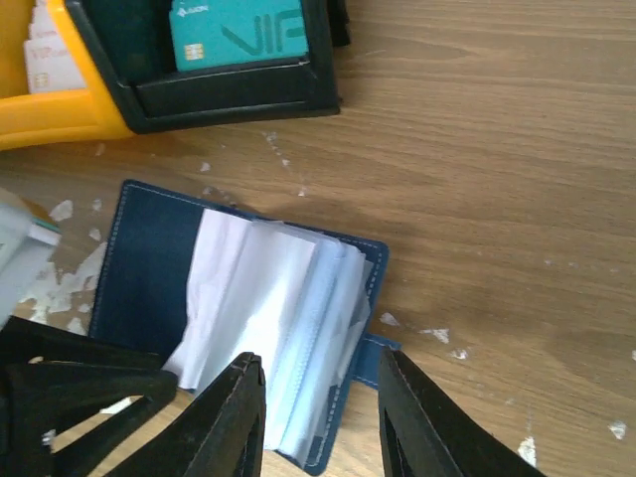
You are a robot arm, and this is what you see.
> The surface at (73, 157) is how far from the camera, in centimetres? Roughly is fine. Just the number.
27
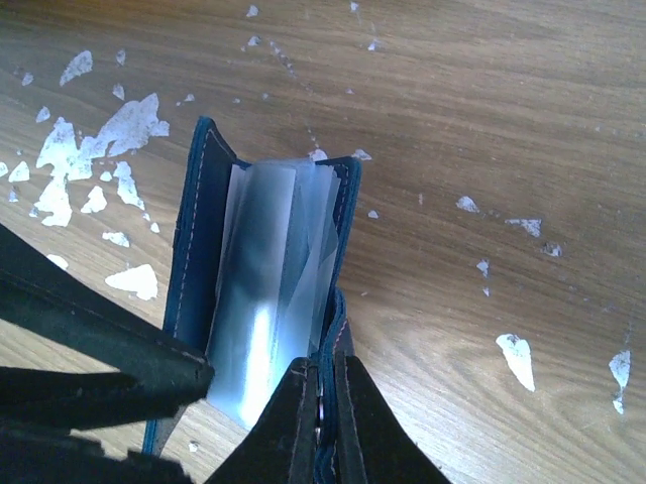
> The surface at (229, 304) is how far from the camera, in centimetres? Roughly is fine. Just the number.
12
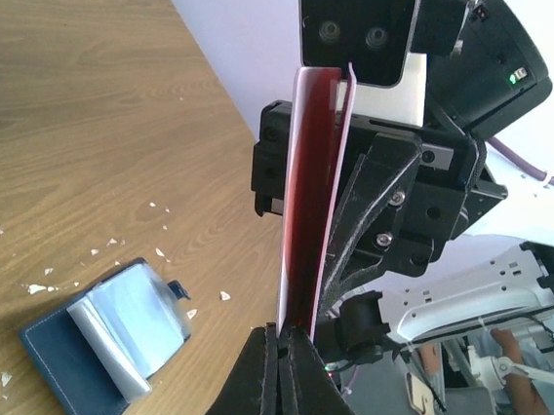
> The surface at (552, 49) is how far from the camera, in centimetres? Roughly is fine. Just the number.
57
